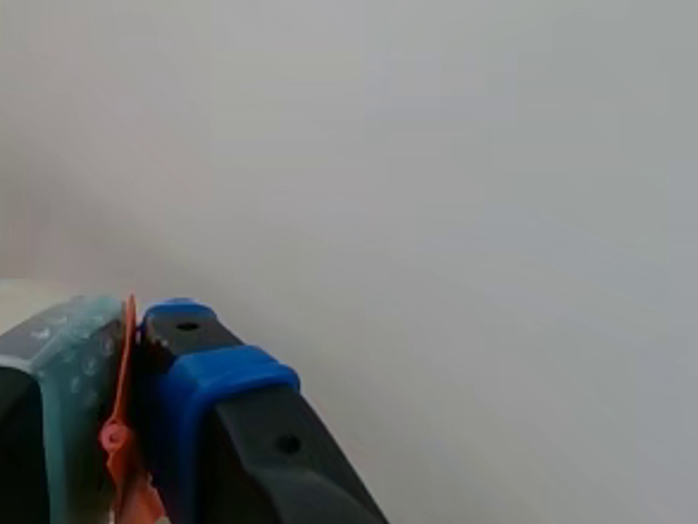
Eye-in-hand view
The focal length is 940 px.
Q1. What's the camera depth reading for point (446, 225) in centimeters? Roughly is fine. Say it as you would aloud.
A1. sixty-six centimetres

Q2. How far from the camera would you say point (601, 136) is in centimeters? Roughly is fine. Say it as you would aloud.
A2. fifty-nine centimetres

Q3. Is it more than 200 centimetres from the camera to point (558, 308)? Answer yes or no.
A3. no

